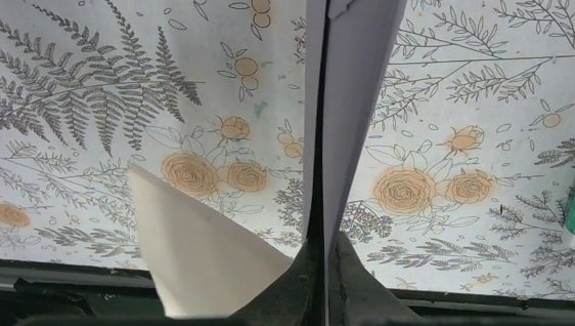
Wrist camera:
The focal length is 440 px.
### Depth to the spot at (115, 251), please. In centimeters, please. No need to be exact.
approximately 39 cm

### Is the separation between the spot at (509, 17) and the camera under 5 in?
no

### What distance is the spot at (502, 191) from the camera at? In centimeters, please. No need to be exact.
approximately 27 cm

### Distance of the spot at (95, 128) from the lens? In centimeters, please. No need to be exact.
approximately 30 cm

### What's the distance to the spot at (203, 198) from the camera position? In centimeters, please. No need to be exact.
approximately 33 cm

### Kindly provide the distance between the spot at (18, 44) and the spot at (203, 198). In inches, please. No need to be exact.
approximately 6 in

